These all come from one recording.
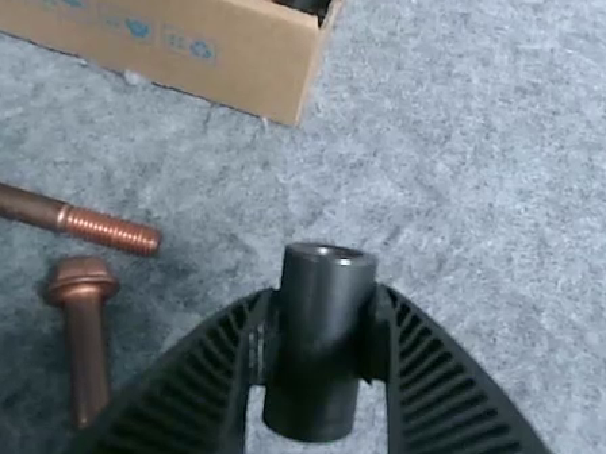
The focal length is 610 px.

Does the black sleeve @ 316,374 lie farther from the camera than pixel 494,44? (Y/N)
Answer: N
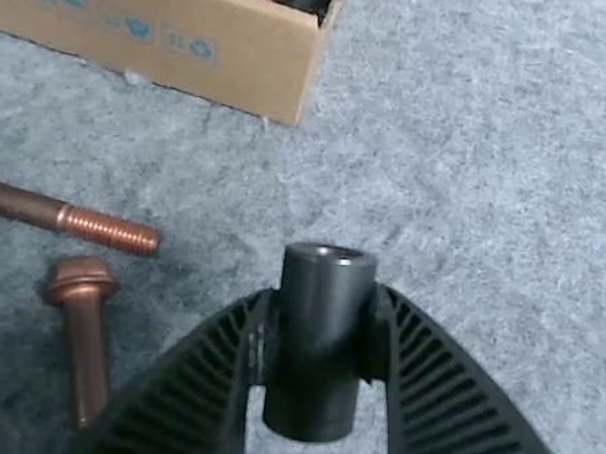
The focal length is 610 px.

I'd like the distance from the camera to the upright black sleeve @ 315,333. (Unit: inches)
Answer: The depth is 4.8 inches.
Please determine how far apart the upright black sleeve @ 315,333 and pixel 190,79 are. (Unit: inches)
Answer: It's about 5.4 inches.
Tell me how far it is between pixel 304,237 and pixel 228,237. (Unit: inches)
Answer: 1.0 inches
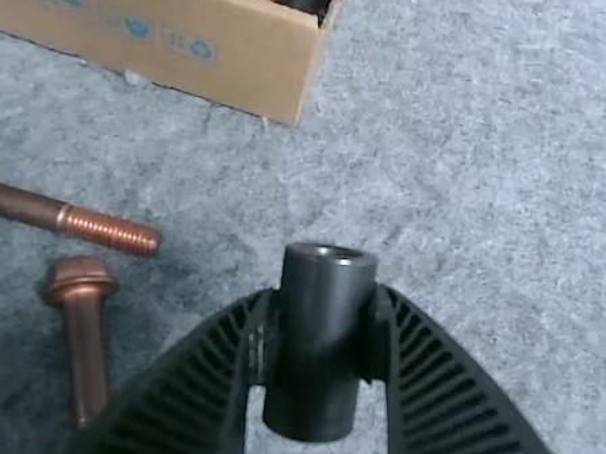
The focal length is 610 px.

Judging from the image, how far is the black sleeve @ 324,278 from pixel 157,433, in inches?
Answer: About 1.7 inches apart.
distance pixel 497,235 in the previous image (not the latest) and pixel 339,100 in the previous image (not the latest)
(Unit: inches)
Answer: I get 3.2 inches.
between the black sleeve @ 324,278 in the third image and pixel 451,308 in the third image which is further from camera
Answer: pixel 451,308 in the third image
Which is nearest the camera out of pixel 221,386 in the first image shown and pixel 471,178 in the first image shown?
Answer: Pixel 221,386 in the first image shown is closest.
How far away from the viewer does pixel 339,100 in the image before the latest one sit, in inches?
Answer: Around 9.6 inches.
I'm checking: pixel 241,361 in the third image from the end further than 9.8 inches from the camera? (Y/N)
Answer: N
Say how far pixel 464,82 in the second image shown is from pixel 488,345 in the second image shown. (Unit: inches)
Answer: My estimate is 4.7 inches.
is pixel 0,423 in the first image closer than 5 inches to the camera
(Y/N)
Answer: N
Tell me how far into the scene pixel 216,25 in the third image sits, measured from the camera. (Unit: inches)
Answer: Its depth is about 7.9 inches.
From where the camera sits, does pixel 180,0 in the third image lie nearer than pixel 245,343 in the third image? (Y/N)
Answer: N
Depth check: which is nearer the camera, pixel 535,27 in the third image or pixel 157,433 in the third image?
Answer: Should be pixel 157,433 in the third image.
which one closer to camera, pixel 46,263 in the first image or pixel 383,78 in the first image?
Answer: Pixel 46,263 in the first image is nearer the lens.
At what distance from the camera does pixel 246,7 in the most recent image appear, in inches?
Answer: 7.5 inches or so.
